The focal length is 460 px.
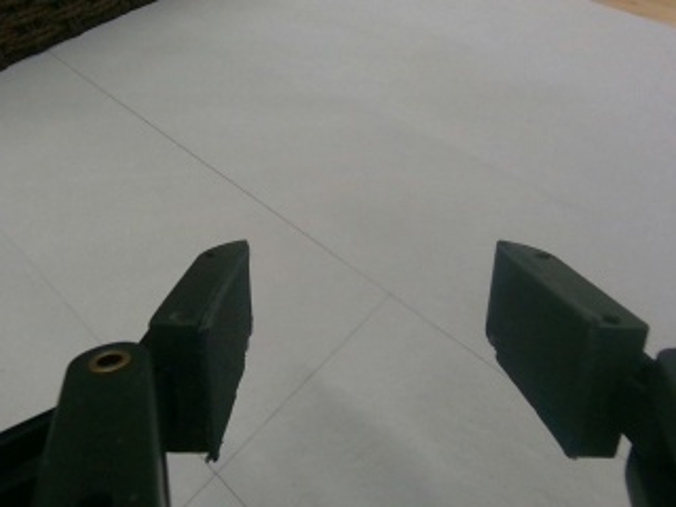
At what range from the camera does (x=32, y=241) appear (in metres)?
0.21

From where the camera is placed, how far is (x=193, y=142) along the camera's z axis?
246mm

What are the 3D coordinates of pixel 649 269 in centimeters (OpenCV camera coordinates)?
(13.4, 0.7, 19.9)

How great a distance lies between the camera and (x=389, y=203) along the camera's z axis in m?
0.22

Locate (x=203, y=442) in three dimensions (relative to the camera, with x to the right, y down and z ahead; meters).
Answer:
(-0.020, 0.029, 0.069)

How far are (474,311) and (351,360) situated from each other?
0.05 metres

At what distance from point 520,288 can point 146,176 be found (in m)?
0.20

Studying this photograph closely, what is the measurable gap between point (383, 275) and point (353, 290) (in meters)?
0.01

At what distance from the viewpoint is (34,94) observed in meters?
0.27

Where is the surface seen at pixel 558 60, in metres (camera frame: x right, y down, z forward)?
(0.141, -0.123, 0.294)

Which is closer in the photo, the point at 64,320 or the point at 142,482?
the point at 142,482

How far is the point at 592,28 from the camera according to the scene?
317 millimetres

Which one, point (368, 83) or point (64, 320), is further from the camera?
point (368, 83)

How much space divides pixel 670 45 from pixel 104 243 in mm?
365

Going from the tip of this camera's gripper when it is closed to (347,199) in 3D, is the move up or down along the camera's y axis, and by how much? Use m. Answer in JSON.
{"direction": "up", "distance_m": 0.032}

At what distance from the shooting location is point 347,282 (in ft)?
0.64

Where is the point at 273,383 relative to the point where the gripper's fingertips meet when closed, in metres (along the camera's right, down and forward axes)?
(-0.030, 0.041, 0.055)

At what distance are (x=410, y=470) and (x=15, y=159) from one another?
0.24 m

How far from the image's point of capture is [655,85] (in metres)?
0.28

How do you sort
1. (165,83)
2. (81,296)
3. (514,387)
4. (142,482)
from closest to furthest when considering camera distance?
(142,482)
(514,387)
(81,296)
(165,83)

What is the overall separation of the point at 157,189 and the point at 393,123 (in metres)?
0.13

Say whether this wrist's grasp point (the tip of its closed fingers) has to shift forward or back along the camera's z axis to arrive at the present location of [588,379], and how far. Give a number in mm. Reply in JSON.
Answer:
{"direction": "back", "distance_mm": 43}

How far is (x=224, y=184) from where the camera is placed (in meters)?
0.23

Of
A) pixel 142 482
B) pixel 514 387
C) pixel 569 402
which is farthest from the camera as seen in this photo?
pixel 514 387

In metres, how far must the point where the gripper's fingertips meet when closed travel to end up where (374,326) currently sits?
0.07

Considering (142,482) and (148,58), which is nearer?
(142,482)

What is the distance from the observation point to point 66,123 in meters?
0.26
